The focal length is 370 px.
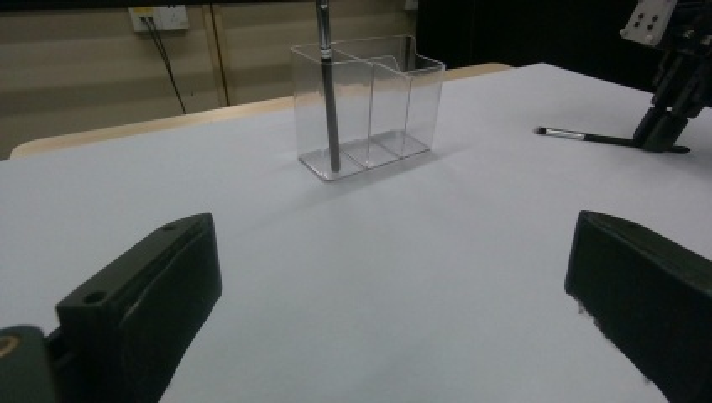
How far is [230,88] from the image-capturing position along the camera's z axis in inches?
58.06

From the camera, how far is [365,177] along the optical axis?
327 millimetres

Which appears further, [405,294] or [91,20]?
[91,20]

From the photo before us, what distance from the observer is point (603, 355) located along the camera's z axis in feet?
0.617

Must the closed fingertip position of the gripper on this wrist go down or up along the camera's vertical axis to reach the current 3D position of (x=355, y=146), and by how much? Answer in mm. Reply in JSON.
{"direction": "up", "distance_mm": 54}

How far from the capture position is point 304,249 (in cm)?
24.7

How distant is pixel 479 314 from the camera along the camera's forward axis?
0.207 m

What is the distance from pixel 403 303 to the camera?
0.212 m

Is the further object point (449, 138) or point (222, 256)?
point (449, 138)

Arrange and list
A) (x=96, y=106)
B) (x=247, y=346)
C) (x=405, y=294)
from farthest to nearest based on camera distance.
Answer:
1. (x=96, y=106)
2. (x=405, y=294)
3. (x=247, y=346)

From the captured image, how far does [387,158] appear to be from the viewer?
1.114 ft

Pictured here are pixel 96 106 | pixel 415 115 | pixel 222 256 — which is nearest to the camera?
pixel 222 256

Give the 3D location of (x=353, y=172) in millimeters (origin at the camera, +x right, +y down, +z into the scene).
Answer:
(-3, -26, 323)

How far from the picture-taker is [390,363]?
0.181 m

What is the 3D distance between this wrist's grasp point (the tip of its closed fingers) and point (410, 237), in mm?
150

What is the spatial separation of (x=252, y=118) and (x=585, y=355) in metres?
0.382

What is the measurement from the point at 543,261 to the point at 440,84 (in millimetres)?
178

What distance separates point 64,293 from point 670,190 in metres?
0.468

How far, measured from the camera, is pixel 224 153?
35.4cm

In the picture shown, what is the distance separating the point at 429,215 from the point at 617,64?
3.539ft

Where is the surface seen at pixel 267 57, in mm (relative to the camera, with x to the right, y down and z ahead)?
(-368, -594, 1501)

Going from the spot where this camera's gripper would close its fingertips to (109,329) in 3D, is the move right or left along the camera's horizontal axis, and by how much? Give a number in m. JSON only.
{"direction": "left", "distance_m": 0.046}

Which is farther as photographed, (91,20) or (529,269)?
(91,20)

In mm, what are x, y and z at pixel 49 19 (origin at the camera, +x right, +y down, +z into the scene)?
(-892, -530, 1052)

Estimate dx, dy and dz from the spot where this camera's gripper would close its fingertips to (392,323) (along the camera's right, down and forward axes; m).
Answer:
(0.010, 0.060, 0.087)

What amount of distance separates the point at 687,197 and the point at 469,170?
186mm

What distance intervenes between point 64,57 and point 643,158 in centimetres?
146.1
